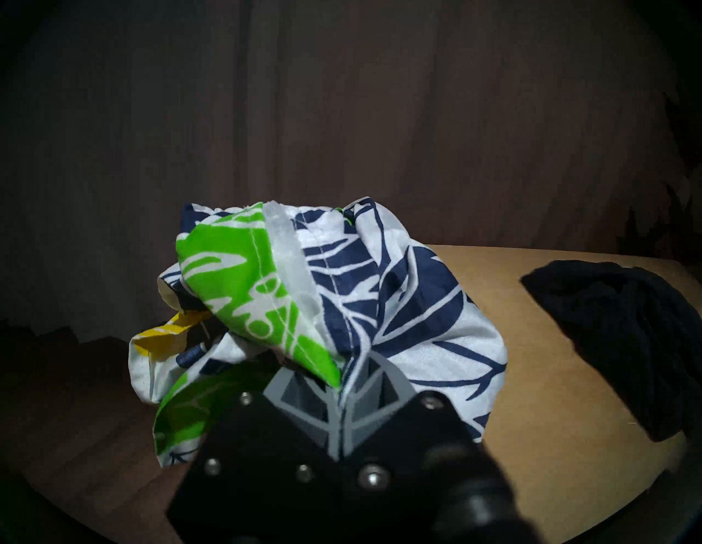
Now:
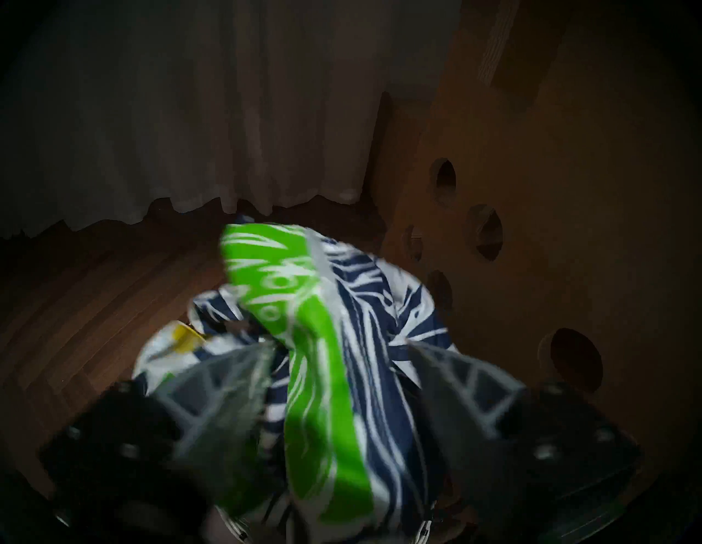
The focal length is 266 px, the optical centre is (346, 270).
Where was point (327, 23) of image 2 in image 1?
[335, 196]
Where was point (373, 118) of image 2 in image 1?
hidden
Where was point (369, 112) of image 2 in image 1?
hidden
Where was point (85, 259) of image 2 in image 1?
[89, 375]
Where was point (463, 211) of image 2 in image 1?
hidden
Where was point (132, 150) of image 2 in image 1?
[145, 283]
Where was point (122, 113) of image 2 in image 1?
[137, 252]
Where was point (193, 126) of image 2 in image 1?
hidden
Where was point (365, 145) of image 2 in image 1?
hidden
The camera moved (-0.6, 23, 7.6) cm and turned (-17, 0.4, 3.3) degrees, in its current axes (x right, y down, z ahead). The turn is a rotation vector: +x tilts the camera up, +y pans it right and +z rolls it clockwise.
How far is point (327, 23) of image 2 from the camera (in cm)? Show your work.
Same point in image 1: (335, 196)
Lens distortion: too large to triangulate
Estimated depth ≈ 63.8 cm
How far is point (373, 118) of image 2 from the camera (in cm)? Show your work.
Same point in image 1: hidden, so can't triangulate
Estimated depth ≈ 86.4 cm
